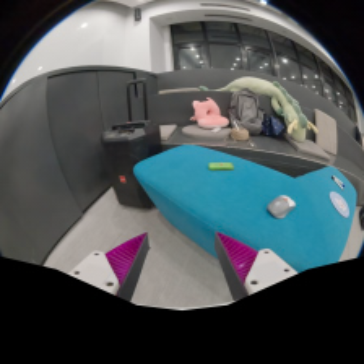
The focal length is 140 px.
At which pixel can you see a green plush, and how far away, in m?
(291,112), 0.840 m

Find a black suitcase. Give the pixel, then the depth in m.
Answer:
(130, 163), 0.784 m

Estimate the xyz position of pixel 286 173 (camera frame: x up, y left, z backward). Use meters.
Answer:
(0.061, -0.767, -0.834)

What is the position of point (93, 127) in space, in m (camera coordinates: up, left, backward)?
(0.432, 0.711, -0.916)

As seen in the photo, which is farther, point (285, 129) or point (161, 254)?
point (285, 129)

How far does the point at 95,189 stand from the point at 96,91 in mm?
833

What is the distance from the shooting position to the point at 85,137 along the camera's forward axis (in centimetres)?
85.9

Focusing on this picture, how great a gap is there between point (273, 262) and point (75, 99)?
3.895ft

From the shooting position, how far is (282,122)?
103.5cm

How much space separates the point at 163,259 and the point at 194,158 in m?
0.588

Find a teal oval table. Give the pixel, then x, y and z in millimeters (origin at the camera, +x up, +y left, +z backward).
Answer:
[220, 187], at (-23, -141, -518)

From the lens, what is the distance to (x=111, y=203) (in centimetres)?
109.4

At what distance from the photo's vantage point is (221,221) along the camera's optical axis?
386 millimetres

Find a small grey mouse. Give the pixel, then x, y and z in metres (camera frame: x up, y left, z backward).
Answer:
[283,205], at (-0.075, -0.316, -0.355)

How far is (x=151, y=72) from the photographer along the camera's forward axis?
145.1 centimetres

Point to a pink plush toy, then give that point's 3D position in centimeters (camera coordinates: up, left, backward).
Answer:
[210, 114], at (64.3, -27.1, -124.6)

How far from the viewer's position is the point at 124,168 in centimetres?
81.5

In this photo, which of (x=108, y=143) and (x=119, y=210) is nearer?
(x=108, y=143)

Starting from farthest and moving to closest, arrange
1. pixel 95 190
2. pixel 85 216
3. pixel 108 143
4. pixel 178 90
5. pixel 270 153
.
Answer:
1. pixel 178 90
2. pixel 95 190
3. pixel 85 216
4. pixel 270 153
5. pixel 108 143

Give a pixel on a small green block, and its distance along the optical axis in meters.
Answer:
(220, 164), 0.634 meters

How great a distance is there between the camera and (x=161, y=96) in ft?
4.402

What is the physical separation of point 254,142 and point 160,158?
2.453 ft

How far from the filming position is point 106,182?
119.4 cm
